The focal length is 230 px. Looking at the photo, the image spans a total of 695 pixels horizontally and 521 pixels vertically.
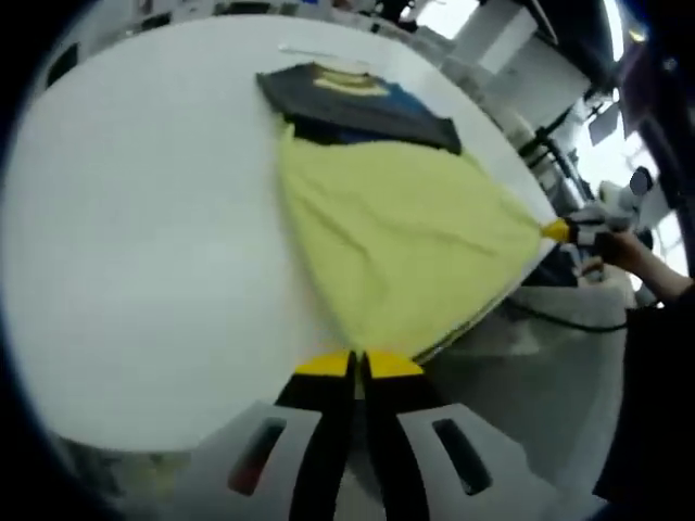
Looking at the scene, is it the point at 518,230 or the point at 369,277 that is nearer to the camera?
the point at 369,277

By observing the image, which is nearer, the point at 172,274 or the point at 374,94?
the point at 172,274

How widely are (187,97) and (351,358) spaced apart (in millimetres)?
352

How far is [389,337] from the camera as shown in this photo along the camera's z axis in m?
0.151

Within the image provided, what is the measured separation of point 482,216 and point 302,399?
0.289 metres

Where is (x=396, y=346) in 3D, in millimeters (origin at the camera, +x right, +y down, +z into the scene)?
(28, 64, 149)

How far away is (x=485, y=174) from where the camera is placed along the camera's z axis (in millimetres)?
337

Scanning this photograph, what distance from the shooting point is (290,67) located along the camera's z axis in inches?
11.08

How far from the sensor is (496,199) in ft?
1.001

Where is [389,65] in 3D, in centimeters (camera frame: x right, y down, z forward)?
(9.3, -52.9, 48.4)

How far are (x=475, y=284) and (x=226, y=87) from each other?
1.302ft

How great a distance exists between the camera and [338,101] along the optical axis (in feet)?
0.860

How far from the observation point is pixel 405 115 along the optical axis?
1.031 feet

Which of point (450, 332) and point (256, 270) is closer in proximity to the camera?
point (256, 270)

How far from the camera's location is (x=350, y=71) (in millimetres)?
343

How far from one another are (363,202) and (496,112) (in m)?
5.298

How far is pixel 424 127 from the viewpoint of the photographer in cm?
31.8

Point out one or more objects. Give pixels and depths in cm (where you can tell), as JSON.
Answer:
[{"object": "yellow garment", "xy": [403, 244], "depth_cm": 19.3}, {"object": "white table", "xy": [142, 216]}, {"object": "cable", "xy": [559, 322]}]
